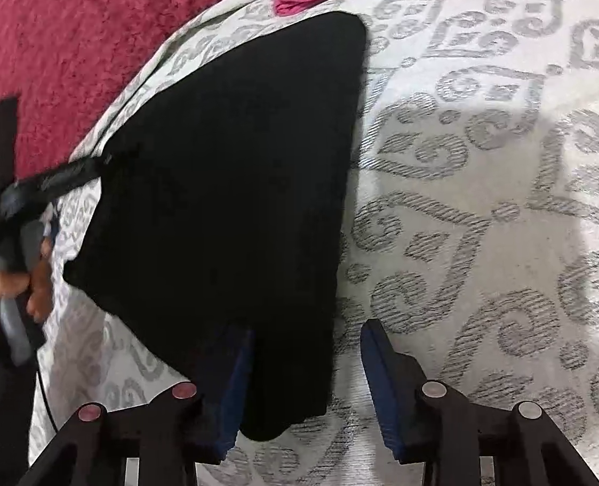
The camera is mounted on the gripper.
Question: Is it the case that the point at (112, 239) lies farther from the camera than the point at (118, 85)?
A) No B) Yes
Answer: A

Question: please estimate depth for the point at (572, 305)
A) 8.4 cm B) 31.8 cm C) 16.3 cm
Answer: A

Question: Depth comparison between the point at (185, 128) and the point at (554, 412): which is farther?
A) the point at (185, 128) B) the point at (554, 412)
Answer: A

